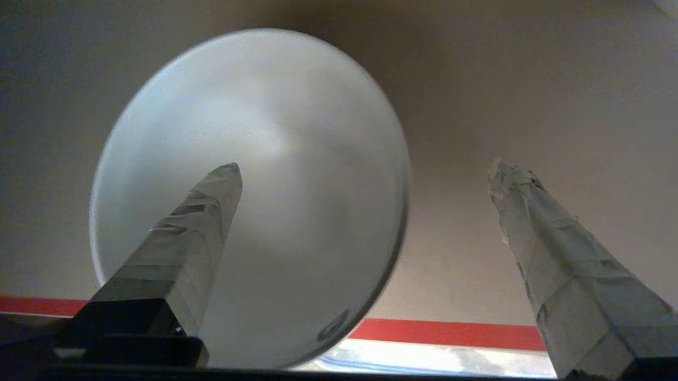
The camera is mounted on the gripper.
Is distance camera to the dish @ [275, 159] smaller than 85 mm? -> no
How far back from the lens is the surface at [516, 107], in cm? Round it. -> ~15 cm
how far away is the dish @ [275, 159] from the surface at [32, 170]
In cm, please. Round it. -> ~18 cm
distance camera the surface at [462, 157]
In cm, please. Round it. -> ~15 cm
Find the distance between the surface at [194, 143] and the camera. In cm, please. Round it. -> ~15 cm
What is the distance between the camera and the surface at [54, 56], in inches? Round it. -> ~9 in
